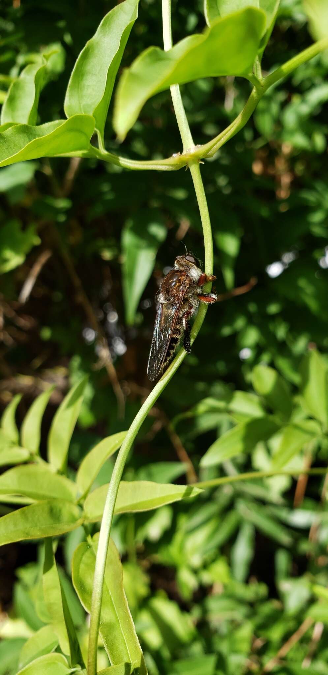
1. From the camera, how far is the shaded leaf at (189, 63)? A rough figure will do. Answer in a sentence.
Judging by eye, the shaded leaf at (189, 63) is 162 mm from the camera.
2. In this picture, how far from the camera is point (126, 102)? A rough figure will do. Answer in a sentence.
The distance from the camera to point (126, 102) is 156 mm.
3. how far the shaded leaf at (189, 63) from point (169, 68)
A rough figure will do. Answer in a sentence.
The direct distance between the shaded leaf at (189, 63) and point (169, 68) works out to 5 mm.
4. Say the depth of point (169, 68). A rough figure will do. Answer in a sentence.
Point (169, 68) sits 161 mm from the camera.
